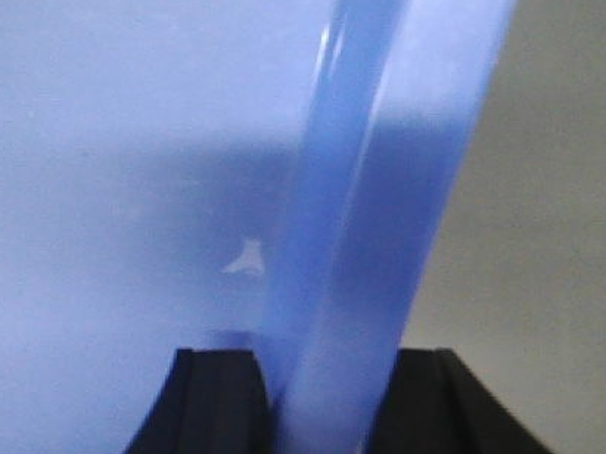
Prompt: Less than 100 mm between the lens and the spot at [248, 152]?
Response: Nope

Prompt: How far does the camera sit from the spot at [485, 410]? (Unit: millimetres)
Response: 91 mm

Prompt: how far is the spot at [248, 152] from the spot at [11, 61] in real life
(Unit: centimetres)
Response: 4.8 cm

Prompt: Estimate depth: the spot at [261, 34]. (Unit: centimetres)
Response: 13.5 cm

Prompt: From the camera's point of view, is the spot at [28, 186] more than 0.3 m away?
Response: Nope

